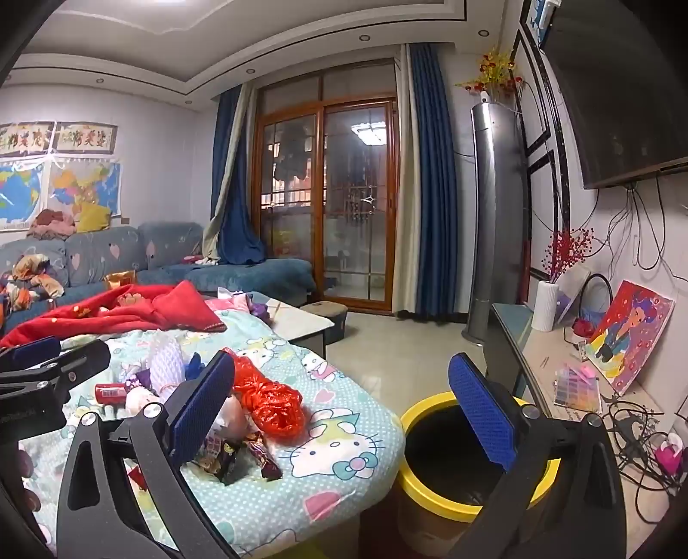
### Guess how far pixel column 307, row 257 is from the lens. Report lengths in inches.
110.6 inches

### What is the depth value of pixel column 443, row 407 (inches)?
15.8 inches

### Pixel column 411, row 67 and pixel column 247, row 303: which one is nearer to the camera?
Pixel column 247, row 303

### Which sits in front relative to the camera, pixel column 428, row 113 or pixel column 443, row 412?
Pixel column 443, row 412

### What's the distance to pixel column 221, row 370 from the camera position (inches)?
3.7 inches

